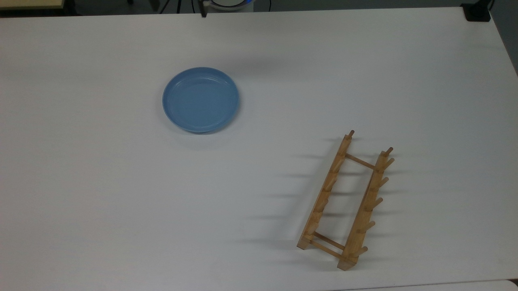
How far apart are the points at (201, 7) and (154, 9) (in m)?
0.09
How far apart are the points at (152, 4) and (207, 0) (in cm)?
10.2
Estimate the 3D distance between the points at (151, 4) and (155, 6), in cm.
0.8
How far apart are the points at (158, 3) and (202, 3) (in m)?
0.10
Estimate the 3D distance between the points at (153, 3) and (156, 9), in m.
0.02
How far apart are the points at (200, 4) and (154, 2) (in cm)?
9.2
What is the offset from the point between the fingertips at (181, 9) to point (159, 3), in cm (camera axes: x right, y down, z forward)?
-4.1, -1.3, 0.5
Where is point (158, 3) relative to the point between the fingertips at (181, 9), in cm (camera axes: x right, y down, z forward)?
-4.2, -1.1, 0.1
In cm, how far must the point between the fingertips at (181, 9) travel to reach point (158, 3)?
4.4
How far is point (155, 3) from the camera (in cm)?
65.0
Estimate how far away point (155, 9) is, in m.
0.66
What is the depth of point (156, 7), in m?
0.66
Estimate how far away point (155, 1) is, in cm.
64.9
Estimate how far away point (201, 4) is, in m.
0.62
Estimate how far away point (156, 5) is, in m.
0.65
